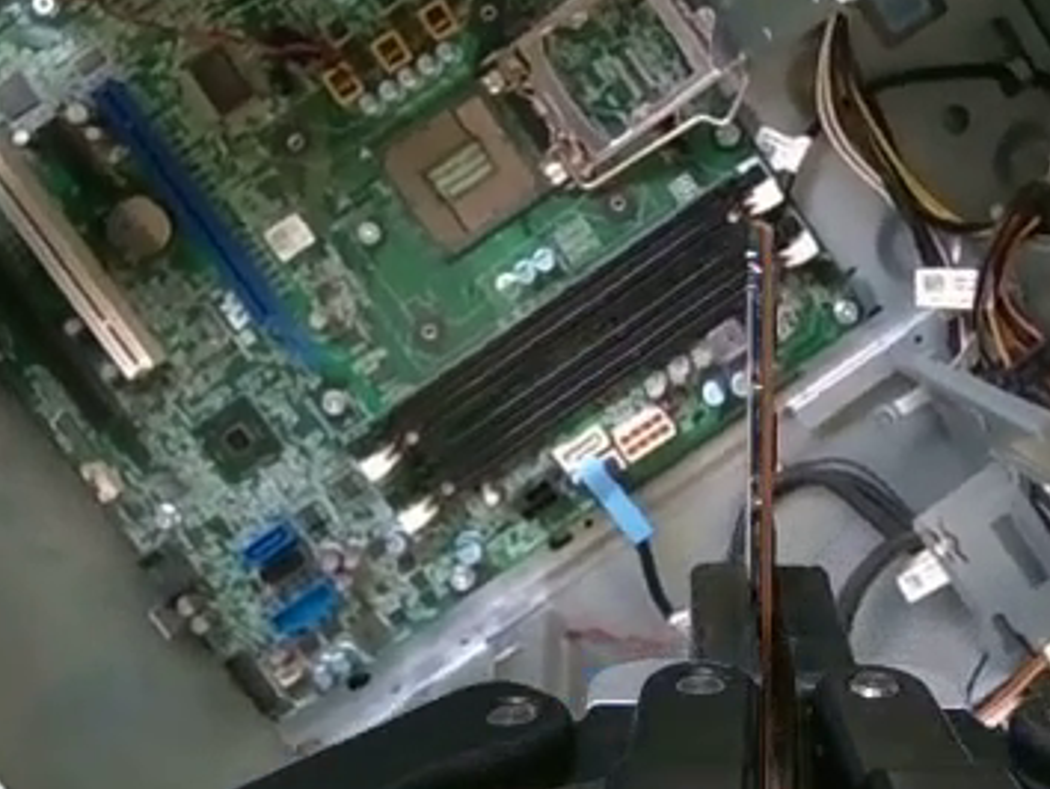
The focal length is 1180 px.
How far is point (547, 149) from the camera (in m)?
0.38
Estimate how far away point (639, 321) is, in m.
0.39
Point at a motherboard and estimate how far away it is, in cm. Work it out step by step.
Position in the image: (336, 223)
Edges: (50, 430), (689, 4)
Span in pixels = sqrt((689 - 50)**2 + (430 - 4)**2) = 768 px
Actual span ~ 24.6 cm
Distance from the camera = focal length * actual span / span in pixels = 1180 * 24.6 / 768 = 37.8 cm
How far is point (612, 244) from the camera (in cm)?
38.8
